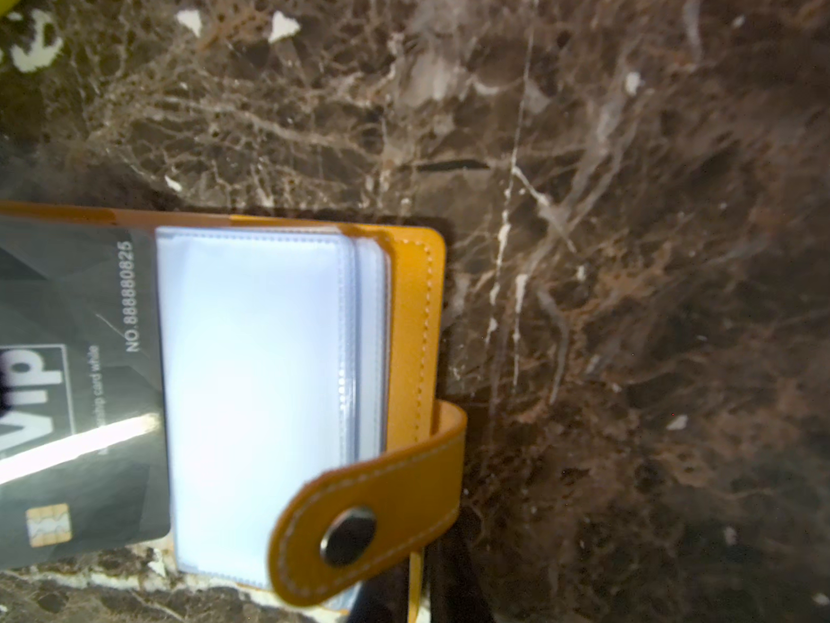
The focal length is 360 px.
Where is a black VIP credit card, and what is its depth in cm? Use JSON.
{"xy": [41, 290], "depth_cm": 8.6}
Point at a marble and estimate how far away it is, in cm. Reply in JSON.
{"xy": [659, 155], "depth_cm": 7.4}
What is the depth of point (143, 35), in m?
0.10
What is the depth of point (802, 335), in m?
0.07
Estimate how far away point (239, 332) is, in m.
0.09
